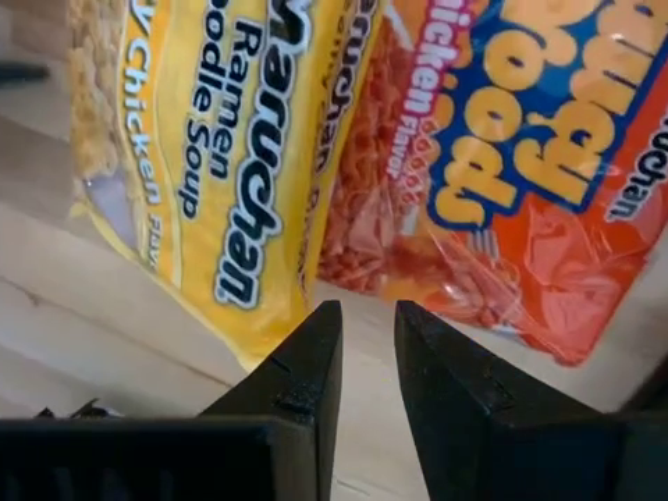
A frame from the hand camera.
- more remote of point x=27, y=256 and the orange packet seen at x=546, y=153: point x=27, y=256
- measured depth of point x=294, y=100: 0.106 metres
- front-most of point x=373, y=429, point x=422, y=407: point x=422, y=407
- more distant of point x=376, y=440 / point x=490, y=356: point x=376, y=440
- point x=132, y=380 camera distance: 0.236 metres
